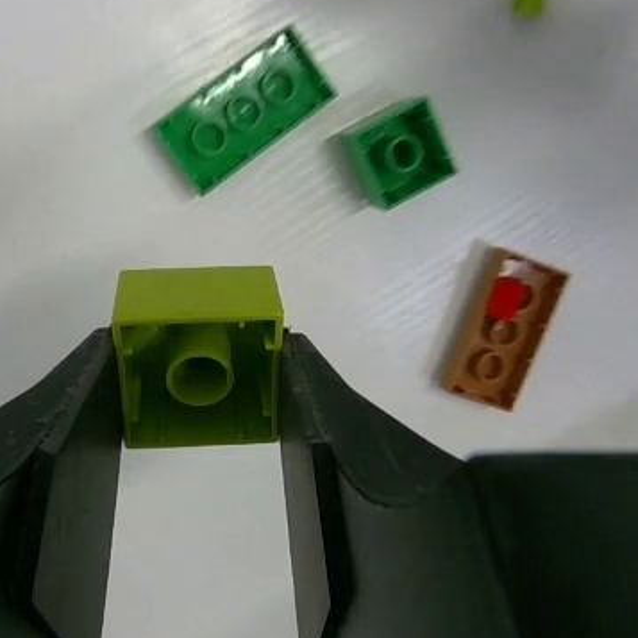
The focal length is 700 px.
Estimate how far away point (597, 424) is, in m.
0.317
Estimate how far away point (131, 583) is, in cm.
29.8
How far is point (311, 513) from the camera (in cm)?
8.2
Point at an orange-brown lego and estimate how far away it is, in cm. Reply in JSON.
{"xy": [495, 349], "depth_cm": 29.5}
